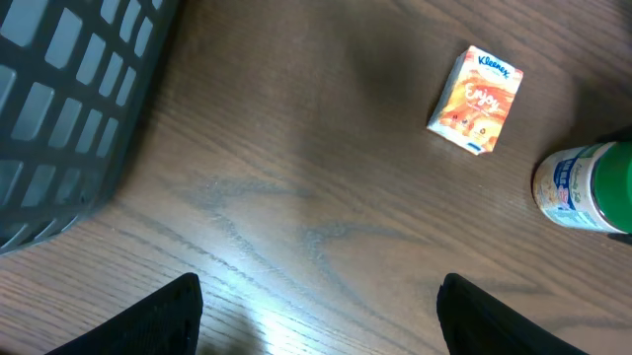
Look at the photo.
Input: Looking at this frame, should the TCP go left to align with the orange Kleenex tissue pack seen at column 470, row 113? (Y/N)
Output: N
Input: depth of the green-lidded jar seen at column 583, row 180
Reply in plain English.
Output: Roughly 9.0 inches from the viewpoint.
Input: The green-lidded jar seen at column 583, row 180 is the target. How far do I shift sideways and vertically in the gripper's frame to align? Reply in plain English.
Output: You'd move 7.6 inches right and 1.2 inches down.
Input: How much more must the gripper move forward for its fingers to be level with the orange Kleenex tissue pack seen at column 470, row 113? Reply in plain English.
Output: Around 6.9 inches to go.
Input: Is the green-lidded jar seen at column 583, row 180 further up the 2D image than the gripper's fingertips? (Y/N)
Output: Y.
